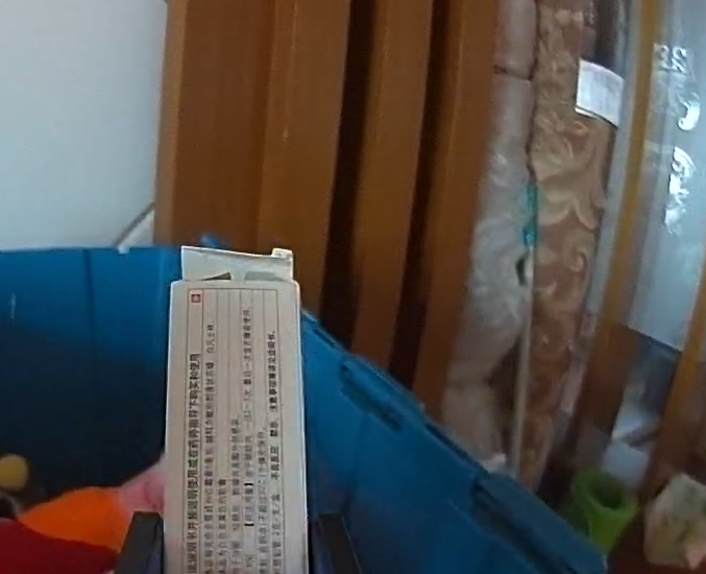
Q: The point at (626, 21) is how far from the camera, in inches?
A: It's roughly 41.6 in from the lens.
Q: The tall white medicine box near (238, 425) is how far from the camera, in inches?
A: It's roughly 4.5 in from the lens.
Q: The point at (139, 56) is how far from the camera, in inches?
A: It's roughly 29.3 in from the lens.
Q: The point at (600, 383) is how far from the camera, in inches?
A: It's roughly 51.8 in from the lens.
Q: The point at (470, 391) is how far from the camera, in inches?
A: It's roughly 42.6 in from the lens.
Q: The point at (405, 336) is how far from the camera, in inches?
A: It's roughly 38.8 in from the lens.
